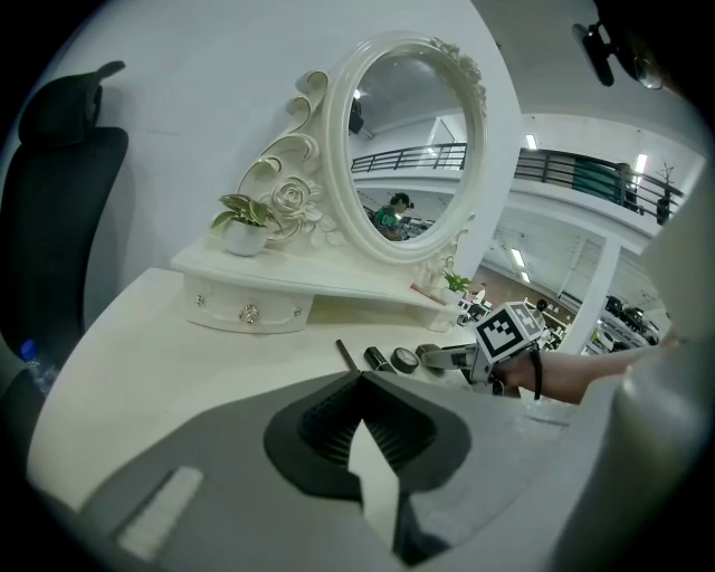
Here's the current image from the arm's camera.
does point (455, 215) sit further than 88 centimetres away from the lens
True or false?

False

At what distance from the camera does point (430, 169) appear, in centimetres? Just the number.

326.0

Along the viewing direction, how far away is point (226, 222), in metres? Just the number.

0.164

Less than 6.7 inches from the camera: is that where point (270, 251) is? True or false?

False

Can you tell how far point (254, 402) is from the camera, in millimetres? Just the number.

61

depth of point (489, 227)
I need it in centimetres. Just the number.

66.6

